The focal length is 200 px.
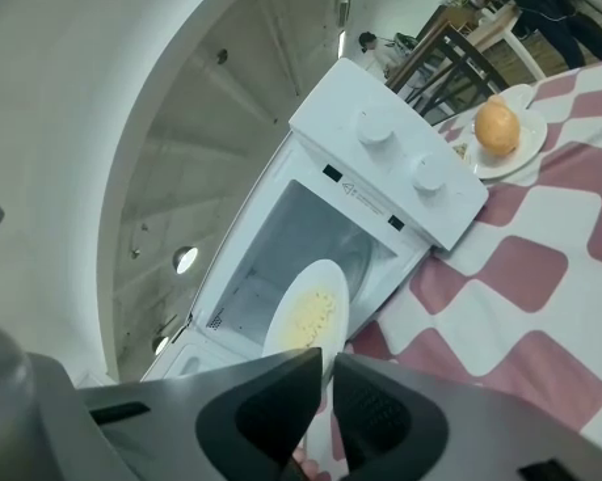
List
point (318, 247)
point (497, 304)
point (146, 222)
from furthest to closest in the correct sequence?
1. point (146, 222)
2. point (318, 247)
3. point (497, 304)

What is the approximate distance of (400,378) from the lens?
0.206 ft

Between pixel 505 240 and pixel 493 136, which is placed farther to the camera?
pixel 493 136

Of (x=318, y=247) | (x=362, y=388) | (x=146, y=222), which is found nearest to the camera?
(x=362, y=388)

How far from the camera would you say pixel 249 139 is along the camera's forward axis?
12.000 ft

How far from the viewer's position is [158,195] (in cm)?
260.1

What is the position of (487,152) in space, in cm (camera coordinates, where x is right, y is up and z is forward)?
(31.7, 15.9, 24.0)

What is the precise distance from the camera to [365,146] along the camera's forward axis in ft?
0.58

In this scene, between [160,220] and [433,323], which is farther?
[160,220]

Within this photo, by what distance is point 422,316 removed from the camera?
0.681ft

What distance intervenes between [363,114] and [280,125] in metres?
4.64

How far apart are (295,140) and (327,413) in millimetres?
381

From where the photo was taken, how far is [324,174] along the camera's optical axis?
0.715 ft

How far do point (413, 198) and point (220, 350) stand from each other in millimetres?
352

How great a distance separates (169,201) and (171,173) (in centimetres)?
47.3

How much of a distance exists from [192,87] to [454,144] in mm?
2800

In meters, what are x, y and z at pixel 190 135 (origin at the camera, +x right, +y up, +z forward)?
(-1.557, 1.441, 2.471)

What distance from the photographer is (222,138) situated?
3030 mm

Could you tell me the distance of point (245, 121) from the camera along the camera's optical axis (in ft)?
10.53

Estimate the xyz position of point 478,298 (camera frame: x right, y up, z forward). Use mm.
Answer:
(180, -60, 151)

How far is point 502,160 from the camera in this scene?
7.80 inches

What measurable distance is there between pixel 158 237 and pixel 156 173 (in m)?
1.16

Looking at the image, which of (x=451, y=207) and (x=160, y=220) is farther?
(x=160, y=220)
